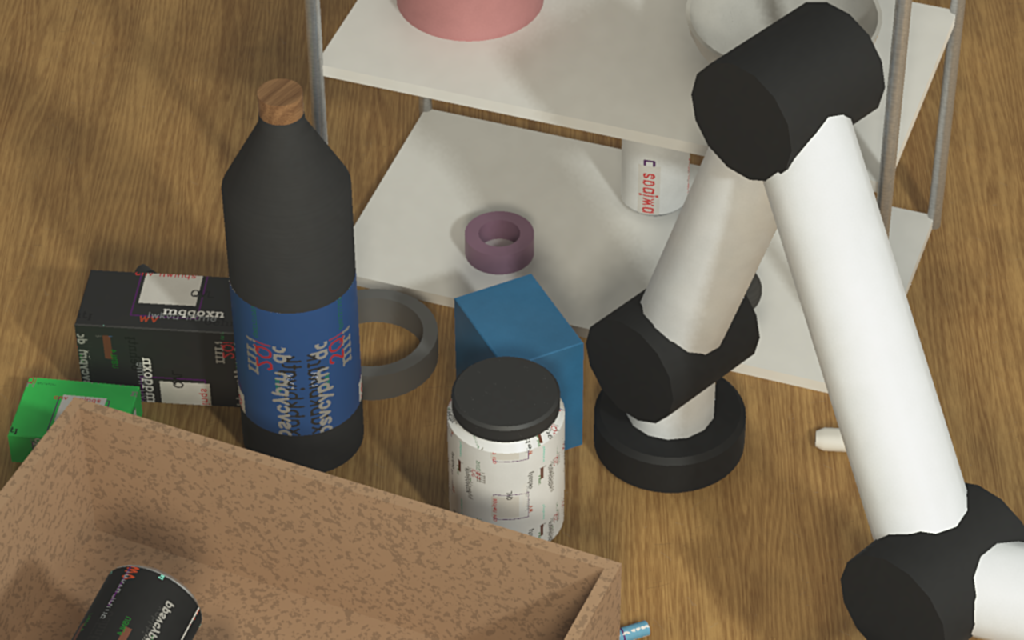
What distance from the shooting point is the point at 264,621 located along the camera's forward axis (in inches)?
82.99

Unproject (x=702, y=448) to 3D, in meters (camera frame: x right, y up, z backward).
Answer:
(0.134, -0.091, -2.186)

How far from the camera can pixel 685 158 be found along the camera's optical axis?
94.08 inches

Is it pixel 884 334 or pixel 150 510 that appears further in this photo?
pixel 150 510

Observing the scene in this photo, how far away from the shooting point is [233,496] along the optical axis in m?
2.089

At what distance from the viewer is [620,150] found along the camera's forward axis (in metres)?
2.480

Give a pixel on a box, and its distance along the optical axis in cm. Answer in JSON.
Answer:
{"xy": [159, 336], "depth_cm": 223.1}

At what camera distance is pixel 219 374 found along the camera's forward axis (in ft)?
7.383

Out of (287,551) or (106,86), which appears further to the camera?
(106,86)

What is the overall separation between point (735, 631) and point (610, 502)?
0.149 metres

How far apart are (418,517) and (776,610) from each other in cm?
26.8

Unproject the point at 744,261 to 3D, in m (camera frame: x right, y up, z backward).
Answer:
(0.154, 0.039, -2.047)

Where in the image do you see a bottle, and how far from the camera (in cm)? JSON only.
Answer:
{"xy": [294, 288], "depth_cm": 210.0}

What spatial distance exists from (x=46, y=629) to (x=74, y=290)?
354mm

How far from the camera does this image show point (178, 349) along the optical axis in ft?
7.340

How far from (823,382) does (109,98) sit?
0.665 m

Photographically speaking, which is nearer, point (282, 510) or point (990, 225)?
point (282, 510)

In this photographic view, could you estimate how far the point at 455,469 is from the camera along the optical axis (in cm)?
212.1

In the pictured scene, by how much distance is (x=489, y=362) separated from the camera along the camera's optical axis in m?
2.122
